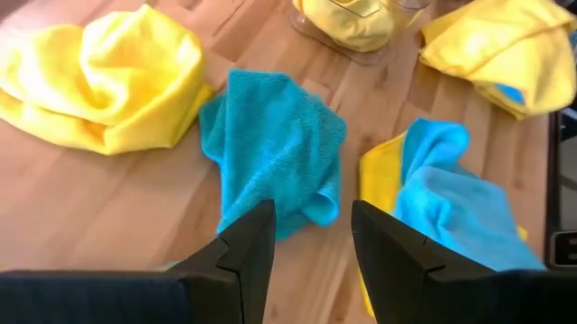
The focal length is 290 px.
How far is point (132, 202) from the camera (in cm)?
28.8
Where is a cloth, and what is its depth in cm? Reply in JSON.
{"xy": [273, 133], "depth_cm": 30.2}
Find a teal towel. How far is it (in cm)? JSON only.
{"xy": [452, 205], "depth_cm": 29.2}
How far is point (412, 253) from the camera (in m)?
0.066
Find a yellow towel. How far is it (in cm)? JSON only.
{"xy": [105, 91], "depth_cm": 28.3}
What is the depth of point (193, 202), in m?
0.300
